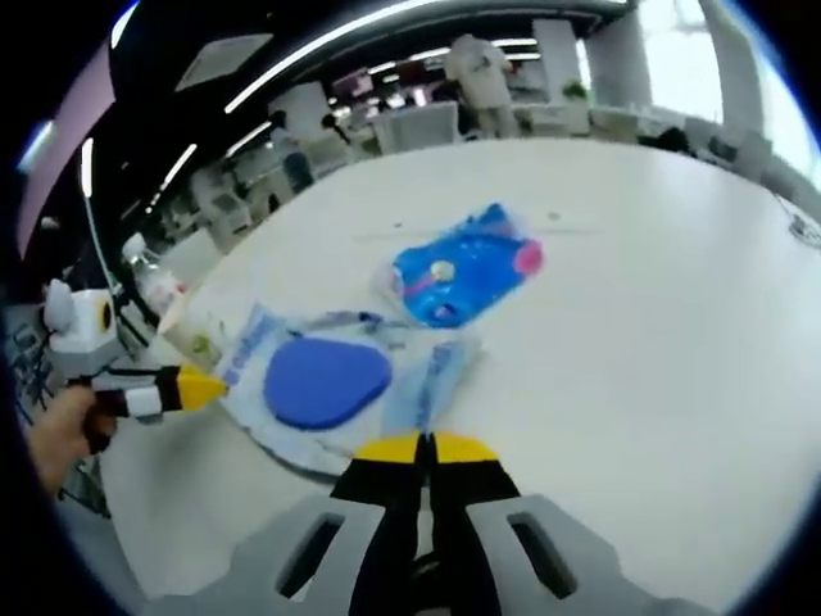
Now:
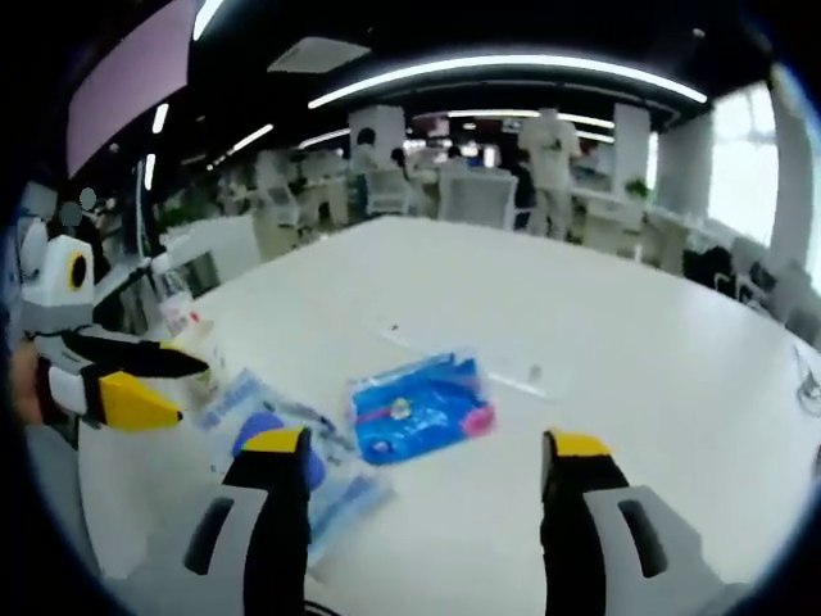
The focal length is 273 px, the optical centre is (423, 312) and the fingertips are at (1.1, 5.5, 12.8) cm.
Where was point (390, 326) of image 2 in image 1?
[392, 225]
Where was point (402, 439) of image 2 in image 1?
[461, 296]
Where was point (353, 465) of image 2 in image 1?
[421, 339]
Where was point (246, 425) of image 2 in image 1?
[274, 362]
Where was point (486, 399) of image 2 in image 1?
[526, 238]
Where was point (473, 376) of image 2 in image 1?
[504, 221]
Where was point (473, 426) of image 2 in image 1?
[526, 265]
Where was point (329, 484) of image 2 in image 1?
[402, 372]
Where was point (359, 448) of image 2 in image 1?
[420, 320]
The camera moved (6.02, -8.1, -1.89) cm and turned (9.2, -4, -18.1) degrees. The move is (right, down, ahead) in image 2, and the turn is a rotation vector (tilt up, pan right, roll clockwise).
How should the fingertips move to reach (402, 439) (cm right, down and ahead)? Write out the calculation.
In image 1: (461, 296)
Lens distortion: too large to triangulate
Depth ≈ 22.6 cm
Right of the camera ≈ -1.9 cm
Down from the camera ≈ 11.4 cm
Offset = (right, down, depth) - fingertips = (-1.9, 11.4, 22.6) - (1.1, 5.5, 12.8) = (-3.0, 5.9, 9.8) cm
Between the fingers? no
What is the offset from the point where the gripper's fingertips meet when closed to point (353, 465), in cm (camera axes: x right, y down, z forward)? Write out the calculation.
In image 1: (421, 339)
Lens distortion: too large to triangulate
Depth ≈ 19.7 cm
Right of the camera ≈ -5.9 cm
Down from the camera ≈ 12.8 cm
Offset = (right, down, depth) - fingertips = (-5.9, 12.8, 19.7) - (1.1, 5.5, 12.8) = (-7.0, 7.3, 6.9) cm
Between the fingers? no
